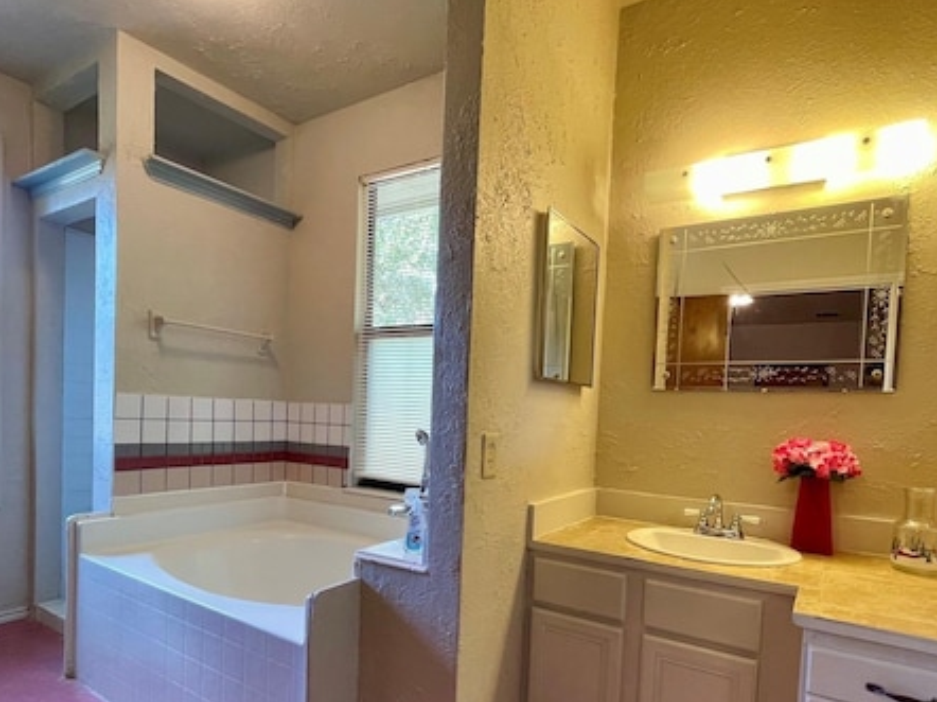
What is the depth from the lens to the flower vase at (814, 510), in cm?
166.2
